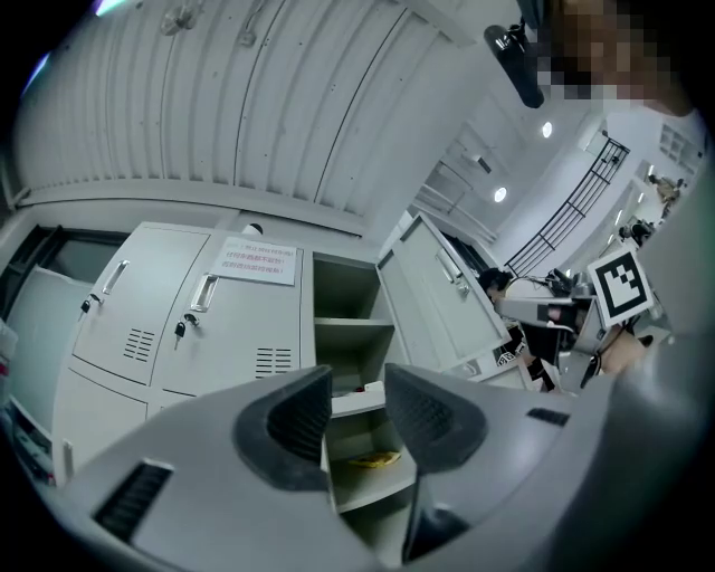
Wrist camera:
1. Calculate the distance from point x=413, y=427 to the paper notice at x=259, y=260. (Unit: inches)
19.0 inches
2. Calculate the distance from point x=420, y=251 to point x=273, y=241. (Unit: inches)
17.7 inches
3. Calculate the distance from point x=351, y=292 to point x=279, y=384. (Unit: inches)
26.5 inches
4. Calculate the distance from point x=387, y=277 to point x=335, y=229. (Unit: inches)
44.7 inches
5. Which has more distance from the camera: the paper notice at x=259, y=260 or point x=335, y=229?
point x=335, y=229
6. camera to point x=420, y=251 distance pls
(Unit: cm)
47.5 centimetres
